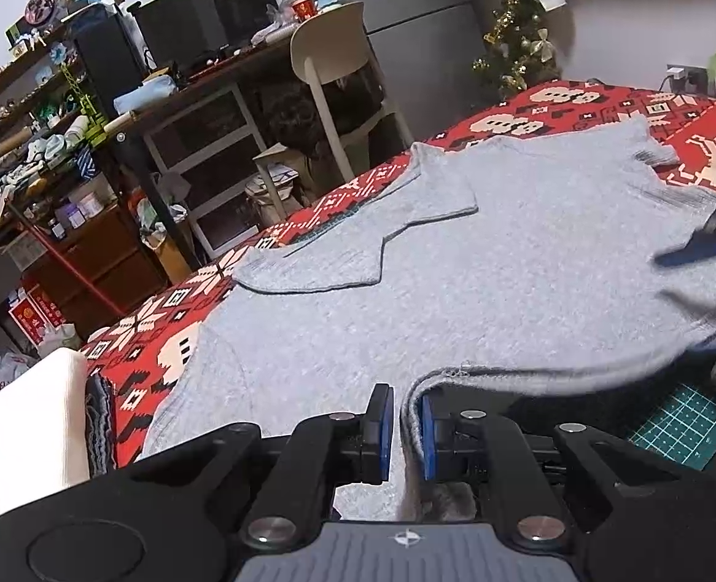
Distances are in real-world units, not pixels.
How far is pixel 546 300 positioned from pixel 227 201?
1818 millimetres

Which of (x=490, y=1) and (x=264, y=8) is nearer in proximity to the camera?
(x=490, y=1)

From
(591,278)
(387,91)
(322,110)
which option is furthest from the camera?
(387,91)

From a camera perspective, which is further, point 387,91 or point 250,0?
point 250,0

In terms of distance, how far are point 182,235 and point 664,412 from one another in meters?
1.67

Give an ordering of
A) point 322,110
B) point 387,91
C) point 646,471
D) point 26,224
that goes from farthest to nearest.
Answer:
point 26,224 → point 387,91 → point 322,110 → point 646,471

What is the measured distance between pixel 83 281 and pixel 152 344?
1.32m

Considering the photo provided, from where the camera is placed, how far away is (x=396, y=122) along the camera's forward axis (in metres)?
1.34

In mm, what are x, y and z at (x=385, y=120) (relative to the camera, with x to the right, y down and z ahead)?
(89, -597, 1530)

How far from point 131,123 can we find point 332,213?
1.19m

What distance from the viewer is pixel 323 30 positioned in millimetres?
1012

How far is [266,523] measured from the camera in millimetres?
63

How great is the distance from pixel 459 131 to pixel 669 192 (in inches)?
14.73

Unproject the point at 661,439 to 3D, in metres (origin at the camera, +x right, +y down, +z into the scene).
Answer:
(0.146, 0.073, 0.178)

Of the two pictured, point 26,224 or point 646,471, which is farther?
point 26,224

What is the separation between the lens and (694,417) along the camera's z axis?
0.18m

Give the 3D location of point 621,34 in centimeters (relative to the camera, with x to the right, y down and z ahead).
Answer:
(84.3, -85.7, 114.7)

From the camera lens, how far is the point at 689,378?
19.3cm

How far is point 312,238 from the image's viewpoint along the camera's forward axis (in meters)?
0.48

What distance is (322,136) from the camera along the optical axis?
3.674 feet

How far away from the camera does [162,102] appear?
4.552 feet

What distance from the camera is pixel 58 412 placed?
293 mm

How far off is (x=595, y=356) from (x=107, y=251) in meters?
1.78
